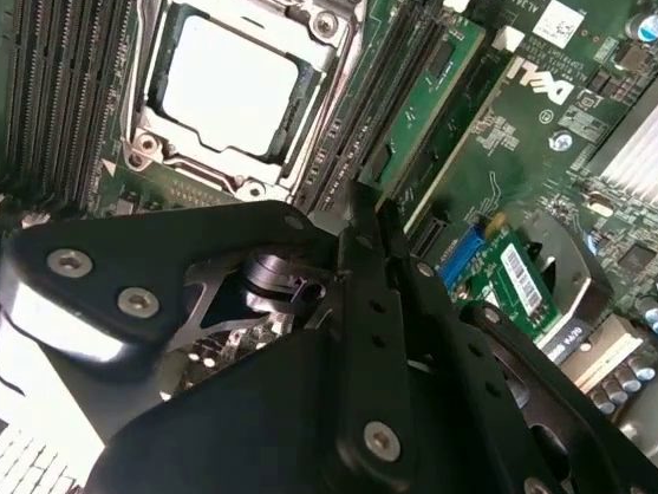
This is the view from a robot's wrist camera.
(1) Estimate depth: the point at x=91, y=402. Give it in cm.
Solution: 7.0 cm.
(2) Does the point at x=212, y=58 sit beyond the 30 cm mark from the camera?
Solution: No.
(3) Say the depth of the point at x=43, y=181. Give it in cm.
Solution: 20.3 cm.
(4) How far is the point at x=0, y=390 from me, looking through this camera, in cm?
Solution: 8.1 cm.
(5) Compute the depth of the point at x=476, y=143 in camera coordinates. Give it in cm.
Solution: 18.0 cm.
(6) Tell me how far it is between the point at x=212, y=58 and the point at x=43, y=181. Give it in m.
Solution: 0.100 m.
